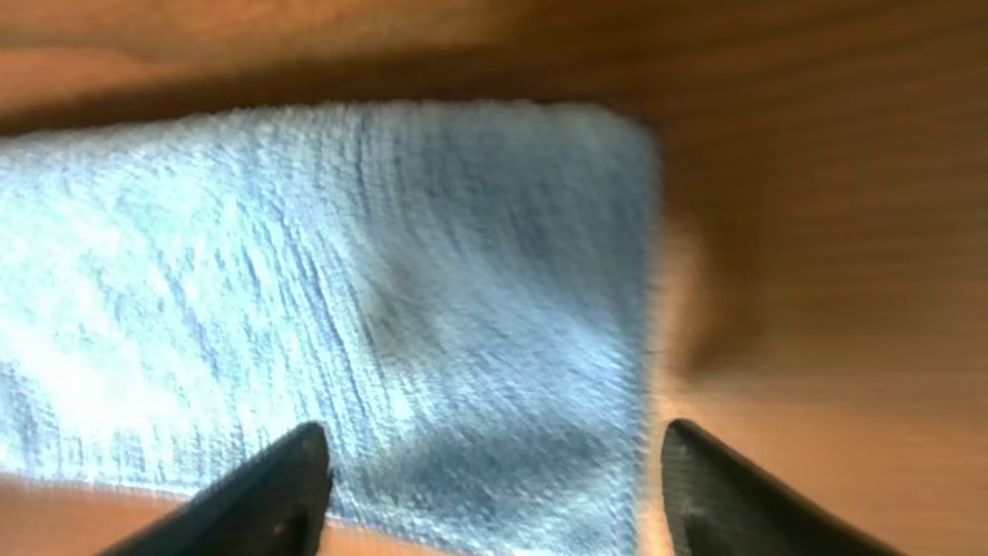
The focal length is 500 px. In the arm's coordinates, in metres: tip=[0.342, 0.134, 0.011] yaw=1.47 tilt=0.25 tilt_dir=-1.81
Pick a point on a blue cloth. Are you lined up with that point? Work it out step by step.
Blue cloth: at (355, 267)
Going straight down, the gripper lands at: (504, 415)
Error right in the picture ~ -0.032 m
Error up in the picture ~ 0.030 m
Picture right, in the arm's axes = (cos(yaw), sin(yaw)) = (cos(1.47), sin(1.47)) = (0.101, 0.995)
Picture up, in the arm's axes = (-sin(yaw), cos(yaw)) = (-0.995, 0.101)
Move = error right * picture right + error up * picture up = -0.032 * (0.101, 0.995) + 0.030 * (-0.995, 0.101) = (-0.033, -0.029) m
New position = tip + move = (0.342, 0.134) + (-0.033, -0.029) = (0.309, 0.105) m
Distance to move = sqrt((-0.033)**2 + (-0.029)**2) = 0.044 m
Lined up (within 0.02 m)? 0.044 >= 0.02, so no
